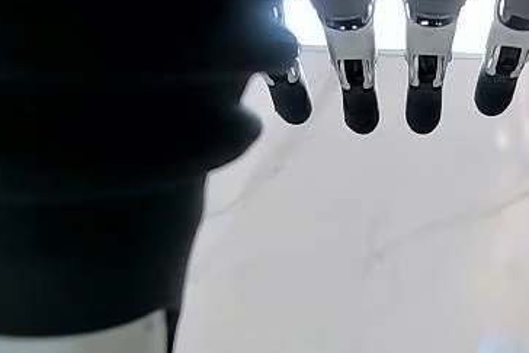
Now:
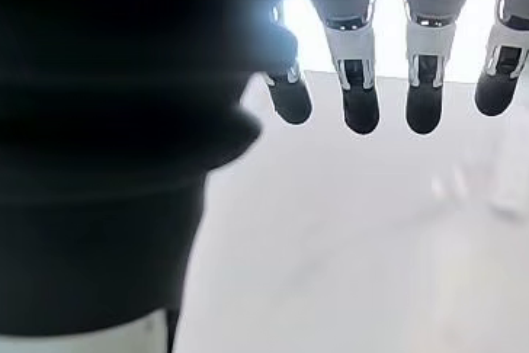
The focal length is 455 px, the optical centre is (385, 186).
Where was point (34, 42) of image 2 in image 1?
on the gripper
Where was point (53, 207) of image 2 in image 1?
on the gripper
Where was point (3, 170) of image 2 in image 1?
on the gripper
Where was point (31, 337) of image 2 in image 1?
on the gripper
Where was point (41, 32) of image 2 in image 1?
on the gripper
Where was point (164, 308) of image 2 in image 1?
on the gripper
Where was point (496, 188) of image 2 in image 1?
out of view
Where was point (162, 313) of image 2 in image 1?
on the gripper
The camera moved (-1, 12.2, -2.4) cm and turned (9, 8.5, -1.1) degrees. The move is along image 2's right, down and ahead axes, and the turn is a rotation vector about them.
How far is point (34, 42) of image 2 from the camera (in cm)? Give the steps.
Same point in image 1: it moves with the camera, so can't triangulate
Depth ≈ 4.4 cm
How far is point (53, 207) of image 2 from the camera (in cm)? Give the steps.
Same point in image 1: it moves with the camera, so can't triangulate
Depth ≈ 5.2 cm
